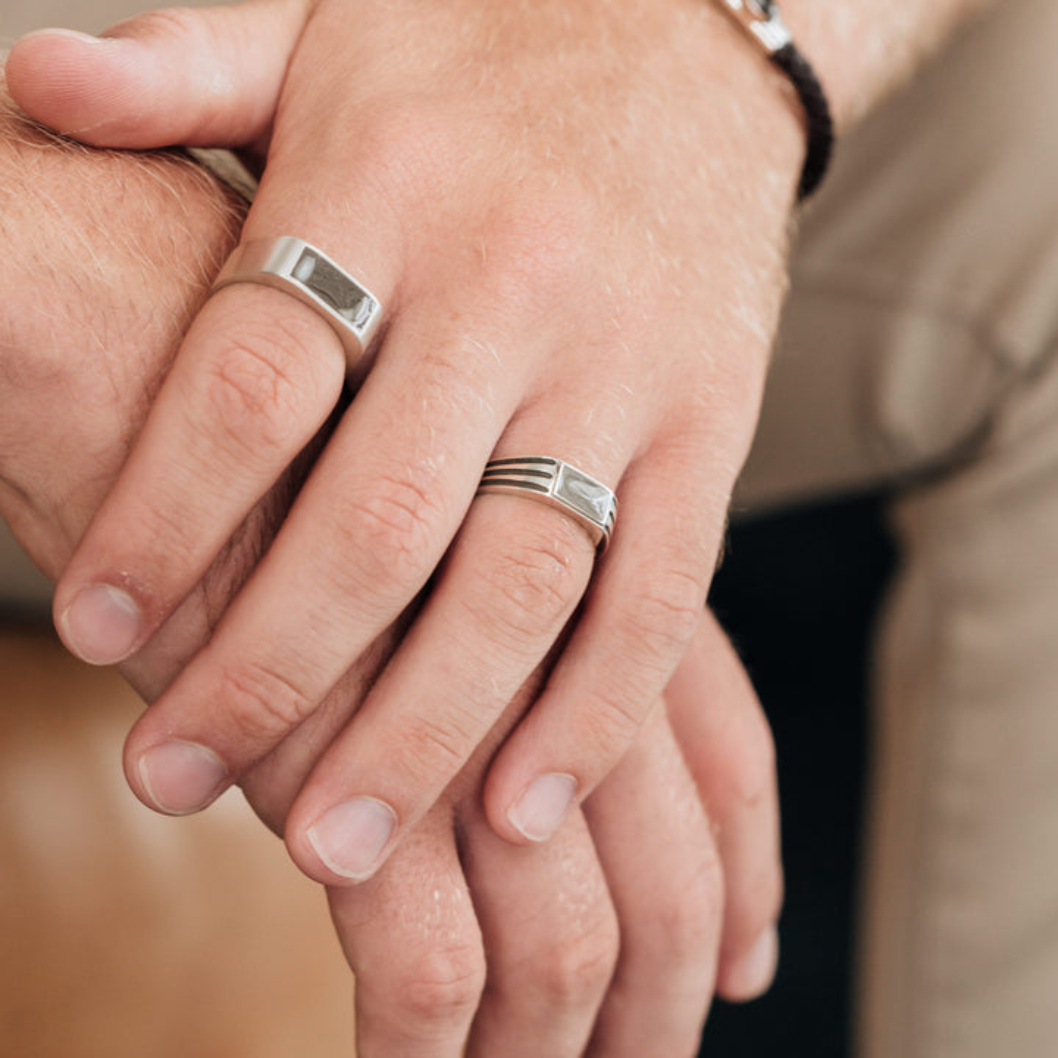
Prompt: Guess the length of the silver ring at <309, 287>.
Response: 2.2 cm

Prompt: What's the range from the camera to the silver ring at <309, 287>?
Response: 23.4 cm

